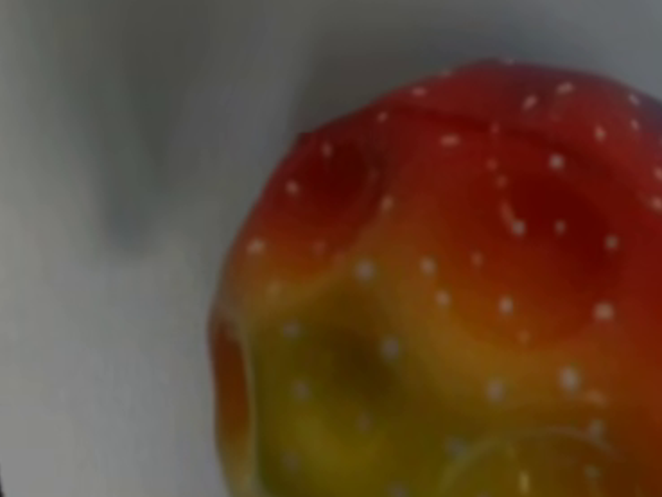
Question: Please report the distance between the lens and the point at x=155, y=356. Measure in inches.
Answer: 6.3

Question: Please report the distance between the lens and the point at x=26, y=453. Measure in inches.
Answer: 6.6

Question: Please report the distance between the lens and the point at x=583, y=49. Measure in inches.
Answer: 5.6

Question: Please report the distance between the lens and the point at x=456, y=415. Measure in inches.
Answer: 3.8

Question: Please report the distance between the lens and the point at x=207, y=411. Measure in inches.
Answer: 6.4

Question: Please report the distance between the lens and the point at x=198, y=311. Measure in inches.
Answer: 6.2

